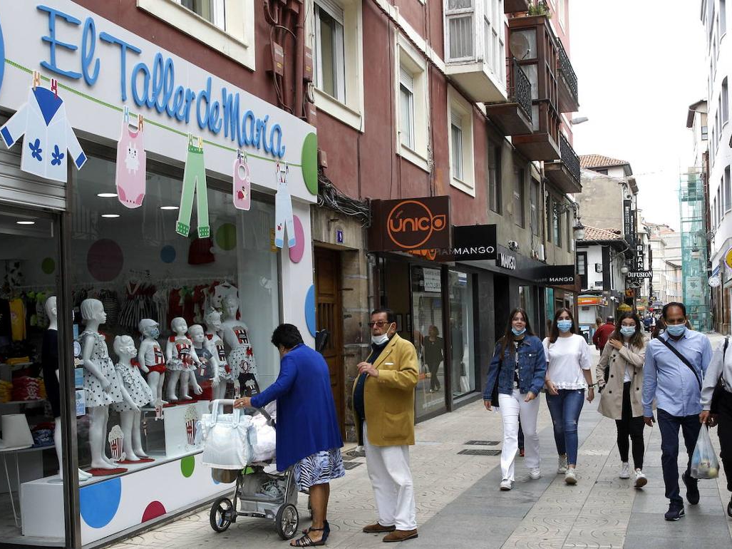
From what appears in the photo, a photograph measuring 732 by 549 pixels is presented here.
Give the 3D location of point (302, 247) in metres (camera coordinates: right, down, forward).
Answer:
(-0.73, -0.31, 9.99)

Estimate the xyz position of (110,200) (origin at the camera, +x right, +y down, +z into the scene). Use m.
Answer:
(-2.08, -0.60, 7.12)

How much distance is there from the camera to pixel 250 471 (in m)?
6.95

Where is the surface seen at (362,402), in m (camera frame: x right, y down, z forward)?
(-0.03, 1.02, 6.91)

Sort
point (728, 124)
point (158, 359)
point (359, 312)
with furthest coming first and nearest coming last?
1. point (728, 124)
2. point (359, 312)
3. point (158, 359)

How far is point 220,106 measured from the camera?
8.21 metres

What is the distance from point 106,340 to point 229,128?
2428mm

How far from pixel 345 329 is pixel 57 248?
19.4 ft

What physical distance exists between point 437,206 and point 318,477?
606 cm

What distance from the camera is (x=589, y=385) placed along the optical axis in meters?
9.17

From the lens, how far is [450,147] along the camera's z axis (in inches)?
656

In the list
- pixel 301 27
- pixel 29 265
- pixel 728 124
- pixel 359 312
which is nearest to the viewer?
pixel 29 265

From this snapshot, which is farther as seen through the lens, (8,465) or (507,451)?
(507,451)

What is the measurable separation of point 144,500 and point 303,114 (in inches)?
192

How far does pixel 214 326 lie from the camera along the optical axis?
29.1 feet

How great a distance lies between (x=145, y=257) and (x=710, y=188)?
46.9m

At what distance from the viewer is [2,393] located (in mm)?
6252

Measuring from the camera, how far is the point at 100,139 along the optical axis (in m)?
6.59

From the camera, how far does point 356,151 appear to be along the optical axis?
12.0 m

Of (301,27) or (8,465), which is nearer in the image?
(8,465)

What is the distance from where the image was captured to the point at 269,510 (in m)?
6.74

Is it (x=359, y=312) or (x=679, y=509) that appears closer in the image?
(x=679, y=509)

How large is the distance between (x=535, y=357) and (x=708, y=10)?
3755 cm
